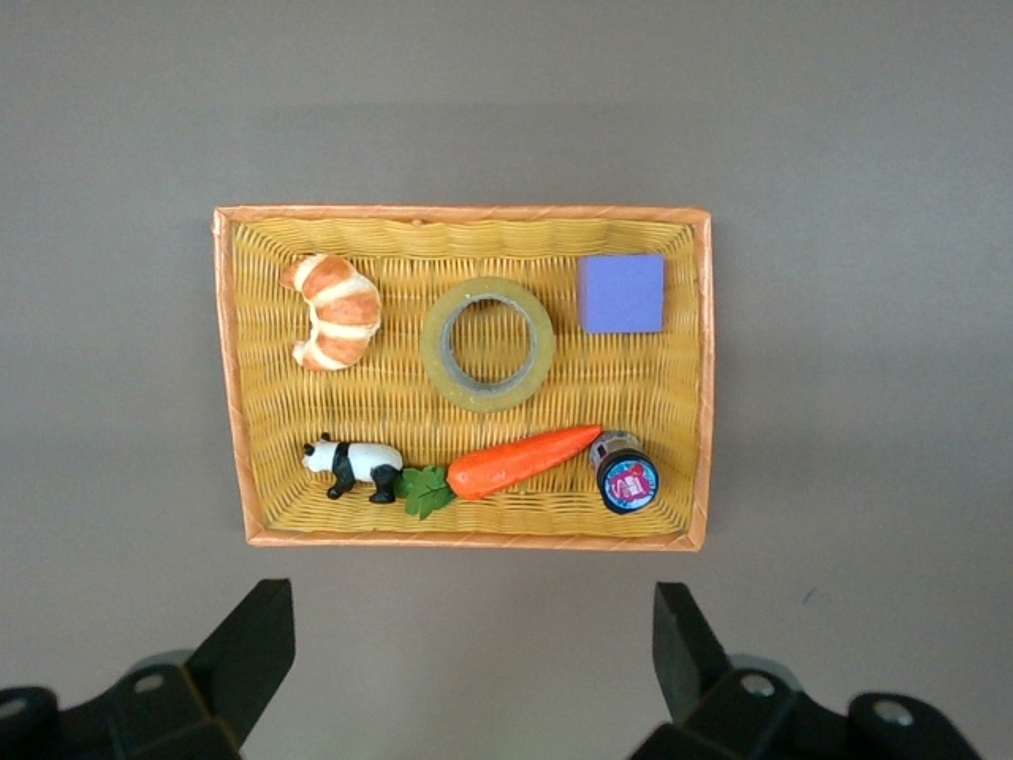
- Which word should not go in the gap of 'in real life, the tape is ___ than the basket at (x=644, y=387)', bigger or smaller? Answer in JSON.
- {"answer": "bigger"}
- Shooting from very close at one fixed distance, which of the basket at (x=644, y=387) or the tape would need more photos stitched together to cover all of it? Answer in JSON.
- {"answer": "the basket"}
